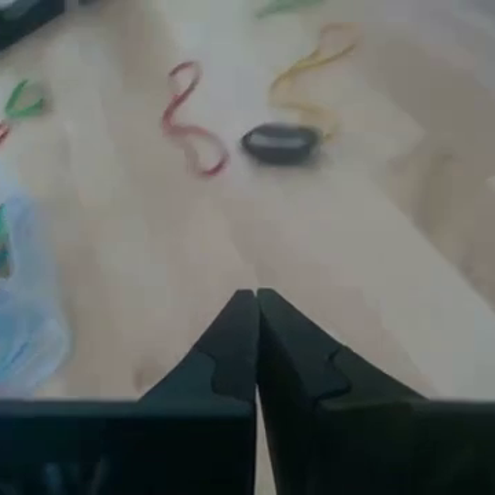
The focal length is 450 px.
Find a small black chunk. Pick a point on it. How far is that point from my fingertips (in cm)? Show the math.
Where the fingertips would meet: at (252, 322), depth: about 10.9 cm
Small black chunk: at (279, 143), depth: about 30.3 cm
Ahead = object depth - fingertip depth = 30.3 - 10.9 = 19.4 cm
Right of the fingertips: about 3.7 cm
Down from the fingertips: about -8.8 cm
Total distance = sqrt(ahead^2 + right^2 + down^2) = sqrt(19.4^2 + 3.7^2 + (-8.8)^2) = 21.6 cm
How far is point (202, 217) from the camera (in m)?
0.314
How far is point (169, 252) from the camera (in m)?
0.309
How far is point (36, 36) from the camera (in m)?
0.592
